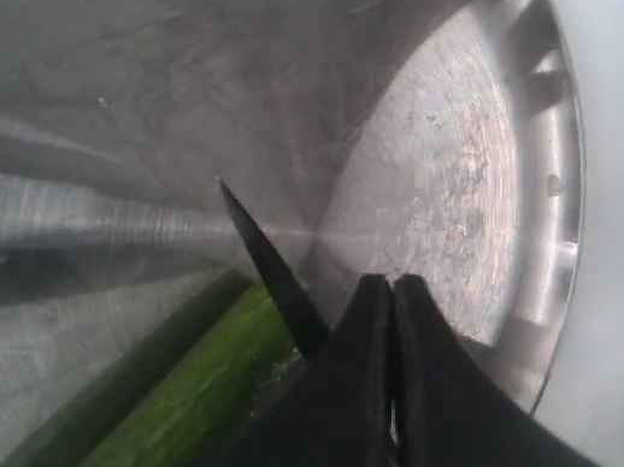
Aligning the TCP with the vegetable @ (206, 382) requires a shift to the left.
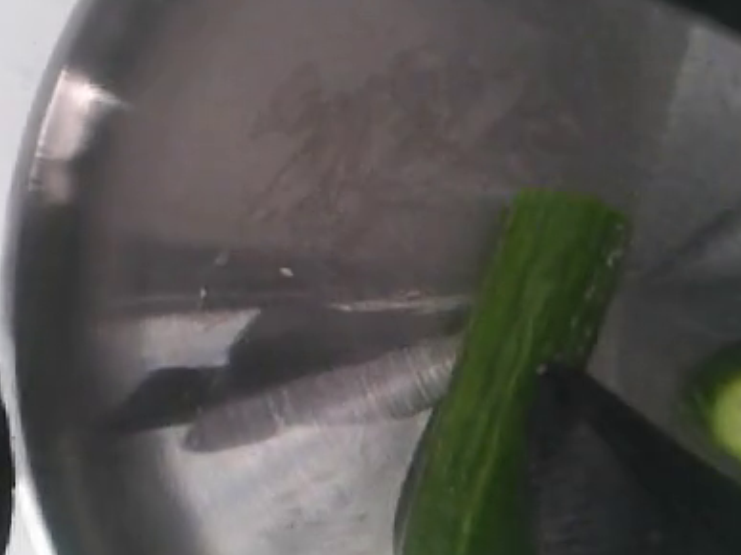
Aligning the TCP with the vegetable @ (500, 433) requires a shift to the right.
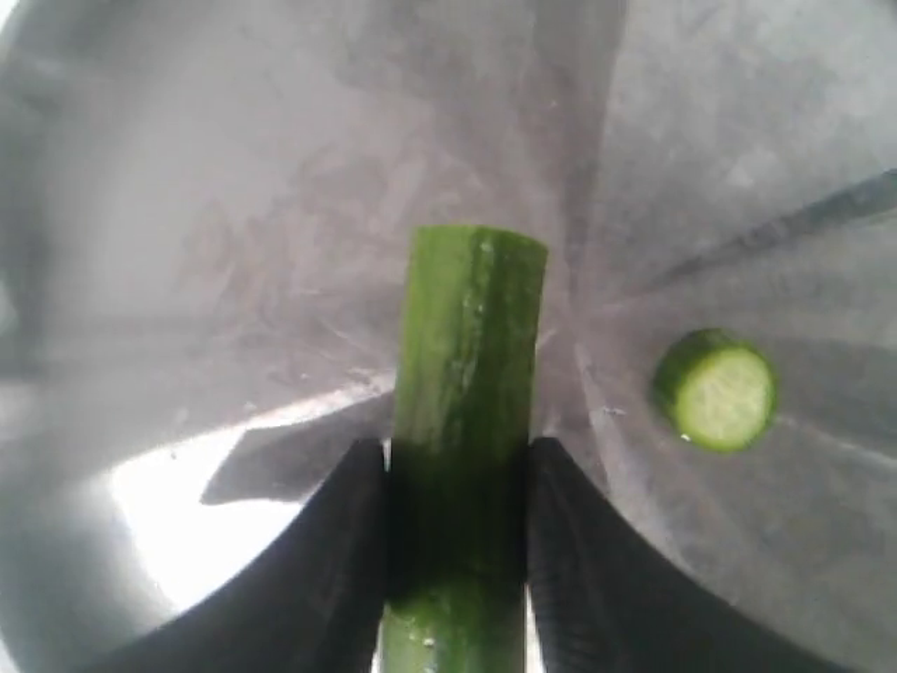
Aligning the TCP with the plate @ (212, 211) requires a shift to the left.
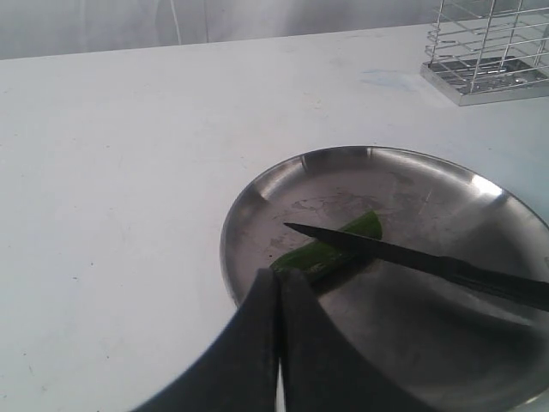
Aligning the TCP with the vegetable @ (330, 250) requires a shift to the right.
